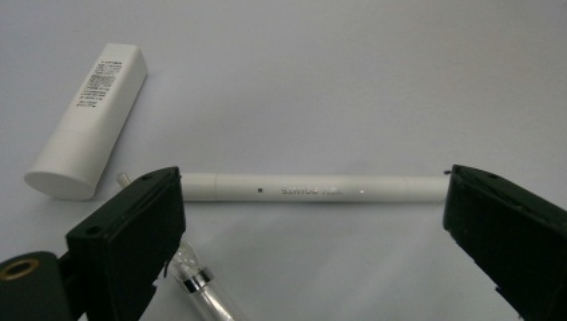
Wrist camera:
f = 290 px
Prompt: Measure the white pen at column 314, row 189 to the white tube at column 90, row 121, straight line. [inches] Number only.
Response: 4.3

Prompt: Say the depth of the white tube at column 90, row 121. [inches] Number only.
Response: 5.2

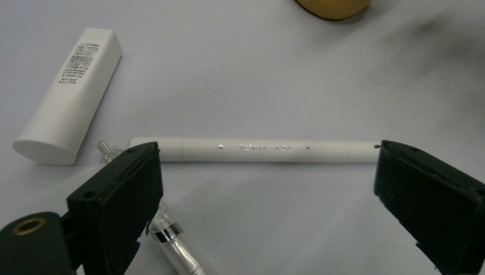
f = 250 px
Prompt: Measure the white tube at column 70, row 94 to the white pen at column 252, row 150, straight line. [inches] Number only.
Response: 3.9

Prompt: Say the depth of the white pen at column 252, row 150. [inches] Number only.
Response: 5.4

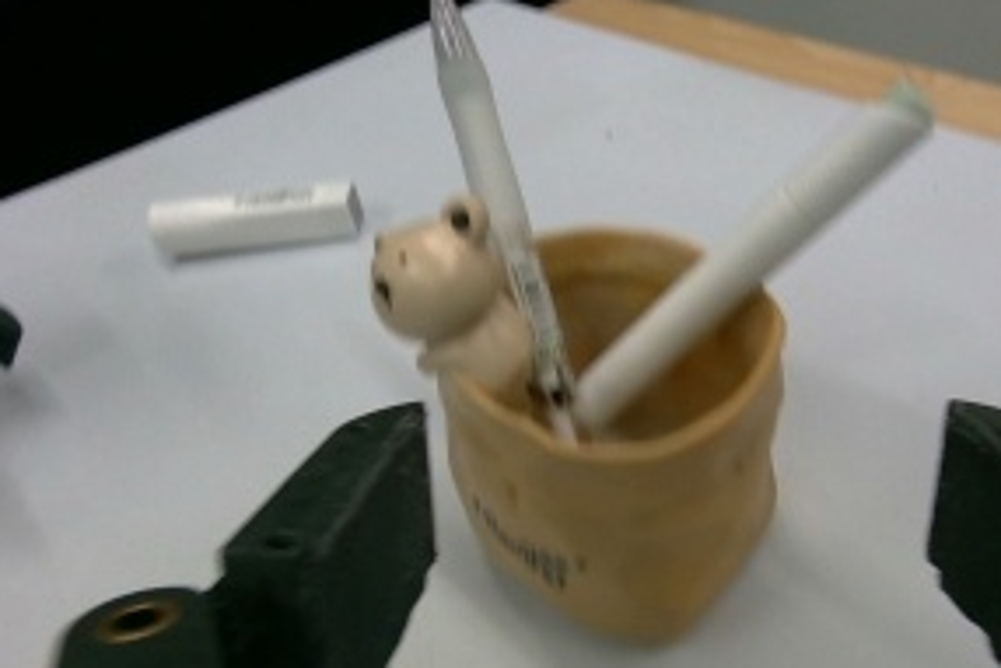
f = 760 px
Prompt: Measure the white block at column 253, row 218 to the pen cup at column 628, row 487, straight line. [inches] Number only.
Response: 10.3

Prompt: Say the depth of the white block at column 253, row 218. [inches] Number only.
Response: 12.9

